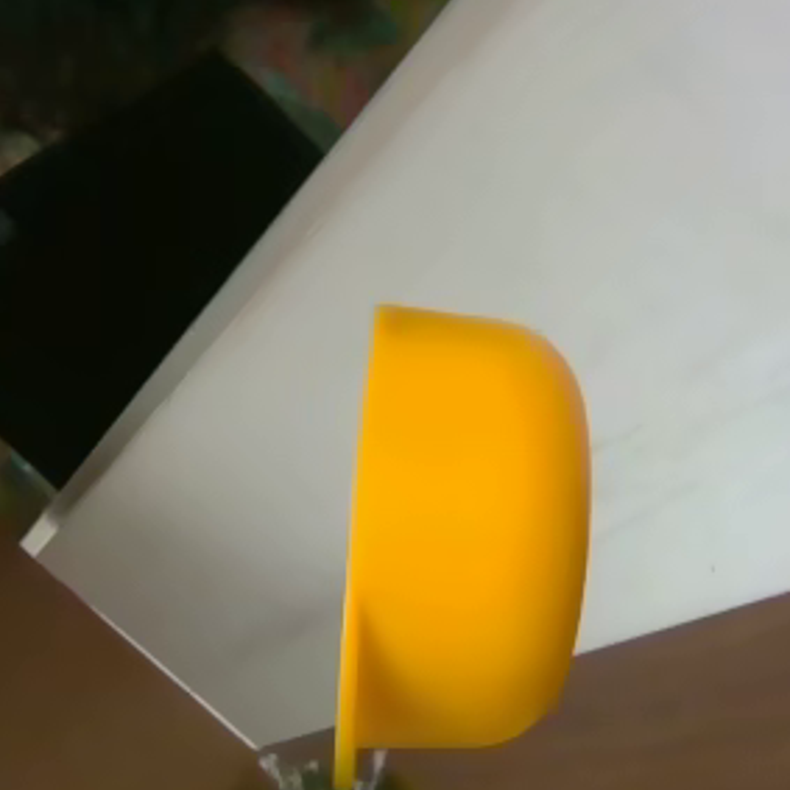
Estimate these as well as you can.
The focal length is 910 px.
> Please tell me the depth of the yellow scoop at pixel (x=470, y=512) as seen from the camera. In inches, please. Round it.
About 4 in.
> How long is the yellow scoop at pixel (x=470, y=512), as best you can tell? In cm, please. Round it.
About 5 cm.
